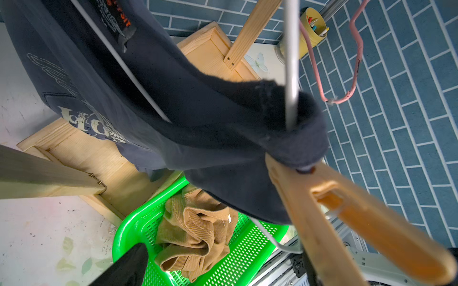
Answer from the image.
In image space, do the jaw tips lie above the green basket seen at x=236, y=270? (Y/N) Y.
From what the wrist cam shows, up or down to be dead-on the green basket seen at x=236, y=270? It's down.
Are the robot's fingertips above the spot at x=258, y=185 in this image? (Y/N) N.
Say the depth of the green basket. The green basket sits about 14.9 in away.
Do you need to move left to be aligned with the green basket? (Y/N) N
